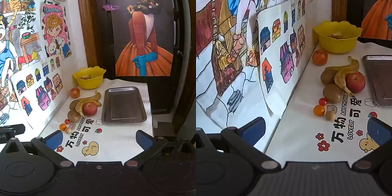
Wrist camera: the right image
[INFO] the orange-red fruit at <320, 57> span across: 2.4 inches
[INFO] Distance (the white printed cloth at <307, 137>, the cherry tomato at <322, 101>): 4.7 inches
[INFO] the orange-red fruit at <320, 57> depth estimate: 24.0 inches
[INFO] straight-line distance the orange-red fruit at <320, 57> to the small tan fruit at <330, 115>: 10.3 inches
[INFO] which farther the yellow bowl at <338, 37> vs the cherry tomato at <322, 101>: the yellow bowl
